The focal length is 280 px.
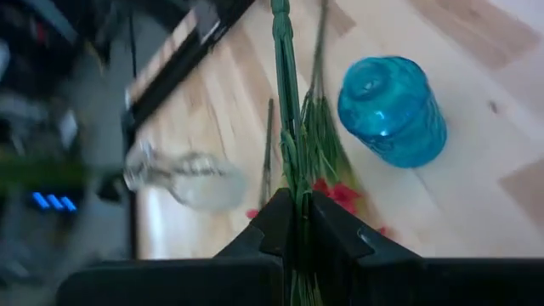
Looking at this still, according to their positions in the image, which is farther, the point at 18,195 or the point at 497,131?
the point at 18,195

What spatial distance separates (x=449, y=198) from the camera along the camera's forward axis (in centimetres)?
21.7

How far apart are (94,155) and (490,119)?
3719 millimetres

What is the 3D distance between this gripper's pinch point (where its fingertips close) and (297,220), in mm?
17

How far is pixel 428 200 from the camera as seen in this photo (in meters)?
0.23

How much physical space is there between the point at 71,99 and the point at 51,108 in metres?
0.37

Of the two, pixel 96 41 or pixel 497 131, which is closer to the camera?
pixel 497 131

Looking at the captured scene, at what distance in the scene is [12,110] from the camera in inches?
150.44

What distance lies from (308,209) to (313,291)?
0.03 meters

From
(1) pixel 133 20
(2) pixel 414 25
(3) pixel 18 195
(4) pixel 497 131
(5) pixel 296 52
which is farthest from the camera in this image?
(1) pixel 133 20

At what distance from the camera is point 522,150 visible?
19.7 centimetres

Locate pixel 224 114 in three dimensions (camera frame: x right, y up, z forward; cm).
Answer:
(-8.0, 6.6, 44.0)

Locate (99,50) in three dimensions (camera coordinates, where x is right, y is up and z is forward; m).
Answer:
(-2.495, 1.492, 3.868)

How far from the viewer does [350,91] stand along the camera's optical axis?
18.1 cm

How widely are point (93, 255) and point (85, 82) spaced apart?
9.954 feet

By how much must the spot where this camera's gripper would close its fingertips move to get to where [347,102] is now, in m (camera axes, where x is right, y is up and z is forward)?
(0.039, 0.055, 0.077)

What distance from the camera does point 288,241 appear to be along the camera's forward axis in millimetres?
68

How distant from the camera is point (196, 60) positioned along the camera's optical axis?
0.54 metres

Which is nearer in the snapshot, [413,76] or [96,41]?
[413,76]

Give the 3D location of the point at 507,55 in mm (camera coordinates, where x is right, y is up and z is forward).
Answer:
(187, 81, 220)

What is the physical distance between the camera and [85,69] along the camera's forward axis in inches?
177.36

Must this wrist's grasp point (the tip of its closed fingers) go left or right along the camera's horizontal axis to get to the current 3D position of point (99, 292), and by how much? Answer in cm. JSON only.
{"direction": "left", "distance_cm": 3.3}

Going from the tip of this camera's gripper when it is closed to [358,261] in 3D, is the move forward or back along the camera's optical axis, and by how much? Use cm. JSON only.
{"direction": "back", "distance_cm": 5.3}

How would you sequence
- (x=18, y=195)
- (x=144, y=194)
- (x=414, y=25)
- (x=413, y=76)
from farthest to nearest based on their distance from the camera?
1. (x=18, y=195)
2. (x=144, y=194)
3. (x=414, y=25)
4. (x=413, y=76)

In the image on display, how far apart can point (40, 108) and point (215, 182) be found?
520.0cm

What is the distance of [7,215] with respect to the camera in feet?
8.89

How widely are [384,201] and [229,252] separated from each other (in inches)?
8.56
